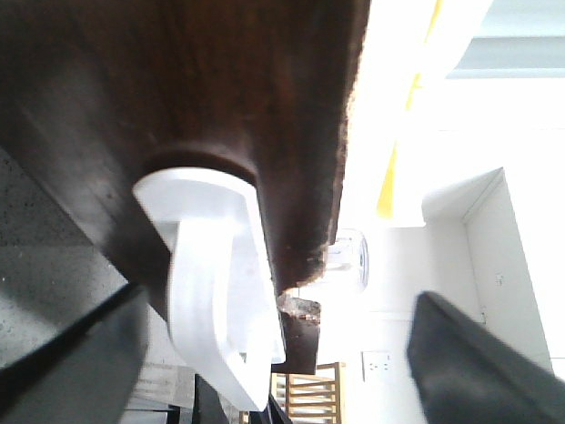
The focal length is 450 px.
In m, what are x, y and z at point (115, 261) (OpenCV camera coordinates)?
(-0.055, 0.016, 0.150)

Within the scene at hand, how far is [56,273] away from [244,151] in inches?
11.23

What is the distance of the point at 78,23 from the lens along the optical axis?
0.233 ft

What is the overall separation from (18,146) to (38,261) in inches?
9.36

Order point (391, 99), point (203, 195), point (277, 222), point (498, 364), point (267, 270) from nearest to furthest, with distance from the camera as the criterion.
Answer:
point (498, 364), point (203, 195), point (277, 222), point (267, 270), point (391, 99)

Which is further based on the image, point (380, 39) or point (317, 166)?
point (380, 39)

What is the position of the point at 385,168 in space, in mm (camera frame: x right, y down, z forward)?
(68, -29, 297)

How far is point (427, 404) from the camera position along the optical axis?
106 millimetres

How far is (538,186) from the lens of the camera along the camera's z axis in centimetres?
124.0

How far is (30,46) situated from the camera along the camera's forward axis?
76 millimetres

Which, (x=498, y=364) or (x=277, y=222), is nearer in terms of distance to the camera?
(x=498, y=364)

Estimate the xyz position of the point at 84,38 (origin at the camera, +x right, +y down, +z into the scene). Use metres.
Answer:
(-0.033, -0.029, 0.074)

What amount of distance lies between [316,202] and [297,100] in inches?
1.50

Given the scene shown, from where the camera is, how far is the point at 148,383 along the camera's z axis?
52.8 centimetres

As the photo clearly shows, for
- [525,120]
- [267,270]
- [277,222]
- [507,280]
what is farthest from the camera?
[507,280]

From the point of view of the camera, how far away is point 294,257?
15.1cm

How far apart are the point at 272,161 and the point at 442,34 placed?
0.143 m

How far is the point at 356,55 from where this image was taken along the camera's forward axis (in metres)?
0.075

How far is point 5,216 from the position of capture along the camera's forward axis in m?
0.271

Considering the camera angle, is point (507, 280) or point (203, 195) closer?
point (203, 195)

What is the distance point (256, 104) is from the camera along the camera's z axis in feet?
0.278

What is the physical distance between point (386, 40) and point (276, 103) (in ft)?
0.456

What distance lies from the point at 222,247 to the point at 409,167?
212mm
